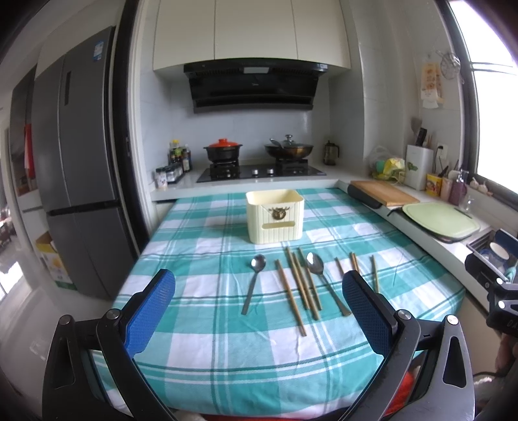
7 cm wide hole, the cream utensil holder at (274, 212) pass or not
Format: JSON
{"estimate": false}
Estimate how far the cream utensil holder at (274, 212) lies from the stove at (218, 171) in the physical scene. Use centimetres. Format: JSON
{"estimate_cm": 74.9}
